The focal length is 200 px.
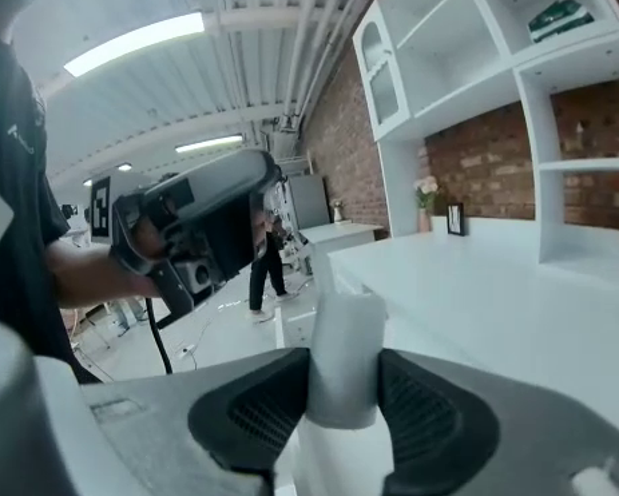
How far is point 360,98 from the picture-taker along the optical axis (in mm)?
1552

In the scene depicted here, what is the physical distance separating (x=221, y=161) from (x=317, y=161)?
11.939 feet

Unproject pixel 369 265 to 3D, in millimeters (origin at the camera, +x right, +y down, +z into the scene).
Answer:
(206, 61, 674)

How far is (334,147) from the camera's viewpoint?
2.489m

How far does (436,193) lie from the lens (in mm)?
878

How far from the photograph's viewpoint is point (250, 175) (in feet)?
0.460

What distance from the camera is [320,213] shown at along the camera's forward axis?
10.710 feet

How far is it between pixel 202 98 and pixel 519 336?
3854 mm

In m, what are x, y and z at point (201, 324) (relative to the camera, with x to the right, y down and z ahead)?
(-1.336, 0.911, 2.316)

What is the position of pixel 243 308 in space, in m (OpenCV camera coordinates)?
(-0.850, 0.763, 2.550)

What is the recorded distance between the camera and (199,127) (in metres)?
3.066

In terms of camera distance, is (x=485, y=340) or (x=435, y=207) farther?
(x=435, y=207)

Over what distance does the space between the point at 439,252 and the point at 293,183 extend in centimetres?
279.4

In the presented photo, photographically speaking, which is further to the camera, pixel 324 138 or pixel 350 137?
pixel 324 138

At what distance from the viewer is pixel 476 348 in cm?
19.7

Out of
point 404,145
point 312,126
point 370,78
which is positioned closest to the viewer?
point 370,78

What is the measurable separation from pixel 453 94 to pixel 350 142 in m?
1.698

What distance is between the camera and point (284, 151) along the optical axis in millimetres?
4805

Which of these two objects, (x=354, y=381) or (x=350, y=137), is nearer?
(x=354, y=381)

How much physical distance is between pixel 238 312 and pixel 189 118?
128.31 inches

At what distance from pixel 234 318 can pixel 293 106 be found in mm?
3085

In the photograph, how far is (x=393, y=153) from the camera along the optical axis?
951 mm

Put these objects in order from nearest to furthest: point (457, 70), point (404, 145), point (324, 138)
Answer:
point (457, 70) < point (404, 145) < point (324, 138)
